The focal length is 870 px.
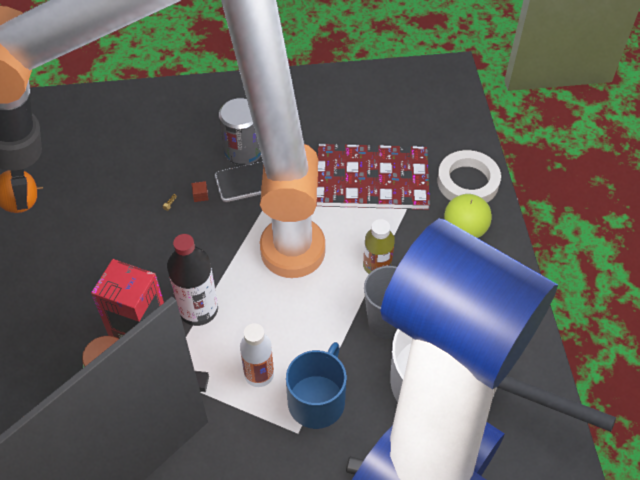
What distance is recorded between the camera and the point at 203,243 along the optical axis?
5.041ft

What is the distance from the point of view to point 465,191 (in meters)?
1.573

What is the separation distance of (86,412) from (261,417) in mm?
428

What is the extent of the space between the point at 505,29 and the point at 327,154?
5.580 ft

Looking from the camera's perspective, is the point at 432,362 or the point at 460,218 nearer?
the point at 432,362

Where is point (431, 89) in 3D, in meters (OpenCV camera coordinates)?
(0.225, -0.304, 1.754)

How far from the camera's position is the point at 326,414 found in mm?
1299

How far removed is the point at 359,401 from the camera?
1.362 meters

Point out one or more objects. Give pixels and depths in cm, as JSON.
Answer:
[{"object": "block", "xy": [200, 191], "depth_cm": 157.1}, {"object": "bottle", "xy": [256, 356], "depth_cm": 129.6}]

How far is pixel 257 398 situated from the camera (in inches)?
53.74

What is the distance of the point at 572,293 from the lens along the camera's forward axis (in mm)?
2462

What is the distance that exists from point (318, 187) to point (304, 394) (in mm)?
408

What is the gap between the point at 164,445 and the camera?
117.2cm

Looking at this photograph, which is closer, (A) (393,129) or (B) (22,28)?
(B) (22,28)

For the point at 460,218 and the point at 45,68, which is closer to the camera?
the point at 460,218

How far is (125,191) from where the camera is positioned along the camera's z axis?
1.604 metres

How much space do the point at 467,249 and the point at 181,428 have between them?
1.985 feet

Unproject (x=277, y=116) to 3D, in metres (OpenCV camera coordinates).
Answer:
(-0.059, -0.170, 1.199)
